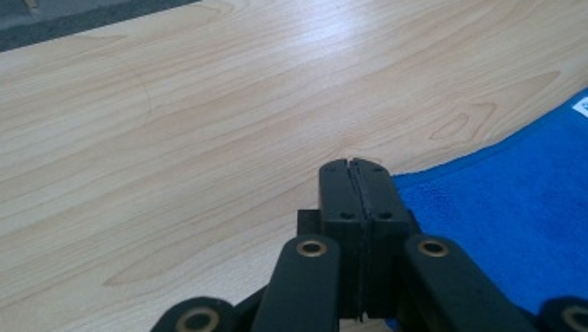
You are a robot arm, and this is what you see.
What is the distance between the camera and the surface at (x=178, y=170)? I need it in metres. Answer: 0.206
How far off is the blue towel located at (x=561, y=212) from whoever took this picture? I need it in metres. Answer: 0.198
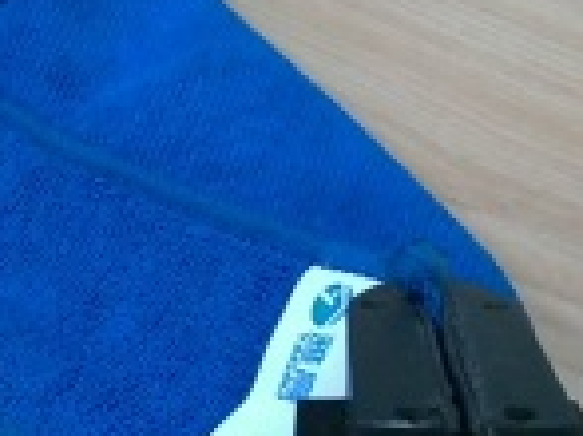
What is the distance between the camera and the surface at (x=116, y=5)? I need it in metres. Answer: 0.254
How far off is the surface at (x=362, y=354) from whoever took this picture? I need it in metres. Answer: 0.092
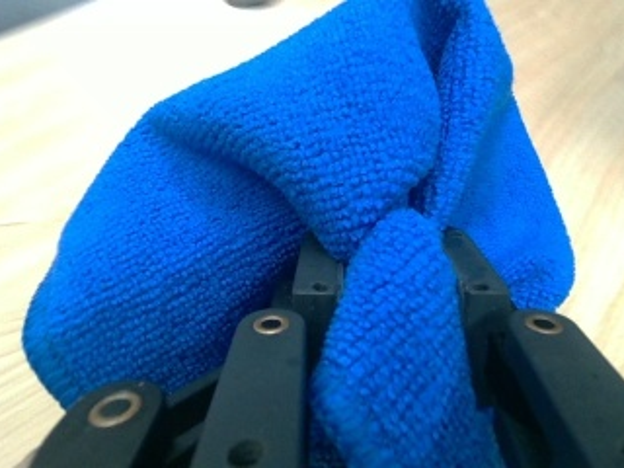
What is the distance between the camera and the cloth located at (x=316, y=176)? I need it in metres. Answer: 0.086
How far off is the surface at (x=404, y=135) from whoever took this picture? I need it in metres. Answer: 0.092
